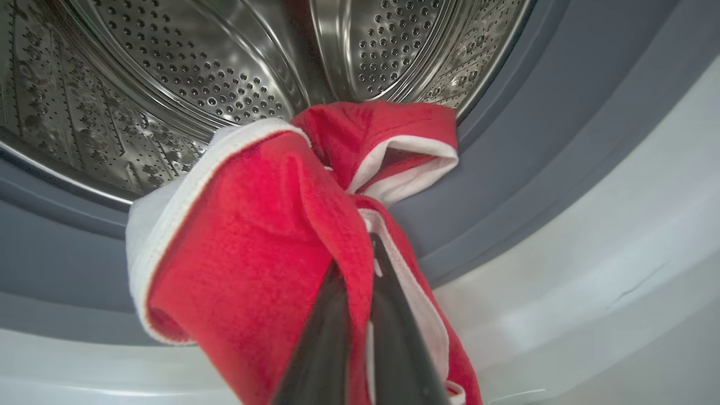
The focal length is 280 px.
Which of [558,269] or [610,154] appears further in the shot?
[558,269]

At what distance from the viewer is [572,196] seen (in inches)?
3.98

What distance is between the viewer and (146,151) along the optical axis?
1.105ft

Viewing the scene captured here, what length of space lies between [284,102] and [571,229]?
1.361 feet

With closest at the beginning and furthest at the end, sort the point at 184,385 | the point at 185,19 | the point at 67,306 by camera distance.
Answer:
the point at 67,306 → the point at 184,385 → the point at 185,19

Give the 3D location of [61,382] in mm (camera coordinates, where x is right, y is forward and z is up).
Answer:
(-181, 155, -113)

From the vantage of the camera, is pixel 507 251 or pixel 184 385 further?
pixel 184 385

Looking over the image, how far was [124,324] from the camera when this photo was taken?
136 mm

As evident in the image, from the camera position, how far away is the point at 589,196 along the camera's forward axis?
107 millimetres

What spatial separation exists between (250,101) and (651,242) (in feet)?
1.533

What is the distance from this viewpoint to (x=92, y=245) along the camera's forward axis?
0.148 m

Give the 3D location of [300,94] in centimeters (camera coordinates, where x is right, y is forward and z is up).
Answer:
(-8.9, 42.8, 16.1)

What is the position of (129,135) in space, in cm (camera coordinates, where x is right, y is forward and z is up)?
(-28.1, 33.1, 7.8)

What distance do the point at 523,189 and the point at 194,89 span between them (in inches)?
17.58

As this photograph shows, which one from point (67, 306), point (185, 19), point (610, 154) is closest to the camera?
point (610, 154)

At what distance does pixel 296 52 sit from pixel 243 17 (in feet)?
0.257

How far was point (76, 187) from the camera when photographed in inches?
6.27

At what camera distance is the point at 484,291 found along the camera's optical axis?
14.7cm

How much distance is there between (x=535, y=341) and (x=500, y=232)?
0.092m

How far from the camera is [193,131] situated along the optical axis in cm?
40.7

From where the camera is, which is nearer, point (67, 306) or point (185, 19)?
point (67, 306)

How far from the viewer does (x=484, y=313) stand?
0.160 metres
